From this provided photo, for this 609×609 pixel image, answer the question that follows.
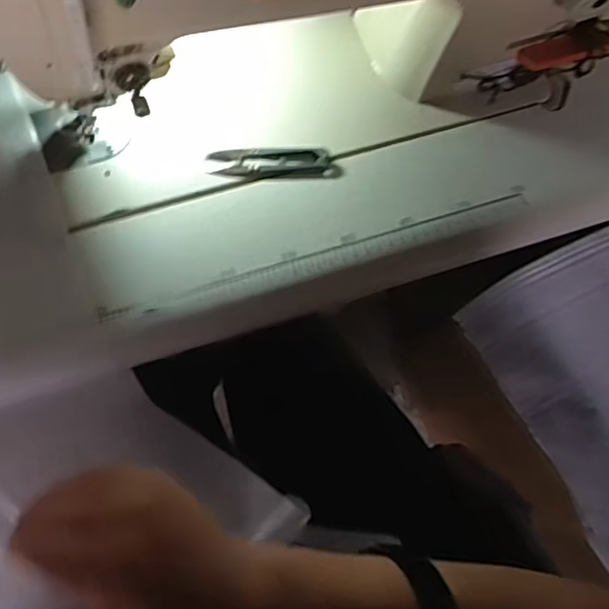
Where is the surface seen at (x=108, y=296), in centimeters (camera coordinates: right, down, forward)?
(-15.0, -0.6, 47.3)

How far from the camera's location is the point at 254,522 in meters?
0.54

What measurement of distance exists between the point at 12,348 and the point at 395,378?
0.93m

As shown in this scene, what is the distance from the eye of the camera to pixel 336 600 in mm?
355

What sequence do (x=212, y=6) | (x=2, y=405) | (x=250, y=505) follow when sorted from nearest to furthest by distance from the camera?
(x=212, y=6)
(x=2, y=405)
(x=250, y=505)

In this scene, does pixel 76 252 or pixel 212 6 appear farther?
pixel 76 252

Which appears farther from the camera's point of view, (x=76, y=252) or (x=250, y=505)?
(x=250, y=505)

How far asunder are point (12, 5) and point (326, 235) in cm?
29.8

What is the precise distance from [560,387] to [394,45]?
451mm

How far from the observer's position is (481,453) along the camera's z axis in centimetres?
122.7

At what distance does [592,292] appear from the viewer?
2.730 feet

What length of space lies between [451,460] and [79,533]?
22.01 inches

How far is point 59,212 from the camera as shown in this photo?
0.48 meters

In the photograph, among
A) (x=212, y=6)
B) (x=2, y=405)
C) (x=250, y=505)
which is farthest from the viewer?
(x=250, y=505)

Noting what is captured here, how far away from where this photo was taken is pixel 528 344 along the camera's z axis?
0.80m

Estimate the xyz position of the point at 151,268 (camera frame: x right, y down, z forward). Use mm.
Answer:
(-119, -28, 480)

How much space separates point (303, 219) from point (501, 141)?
0.20 metres

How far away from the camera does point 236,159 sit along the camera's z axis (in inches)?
20.37

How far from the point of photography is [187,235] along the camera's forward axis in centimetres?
49.1

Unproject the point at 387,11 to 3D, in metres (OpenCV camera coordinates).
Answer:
(0.072, -0.254, 0.526)

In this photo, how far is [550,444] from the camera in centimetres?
87.1

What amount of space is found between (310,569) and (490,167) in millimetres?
362

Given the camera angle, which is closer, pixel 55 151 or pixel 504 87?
pixel 55 151
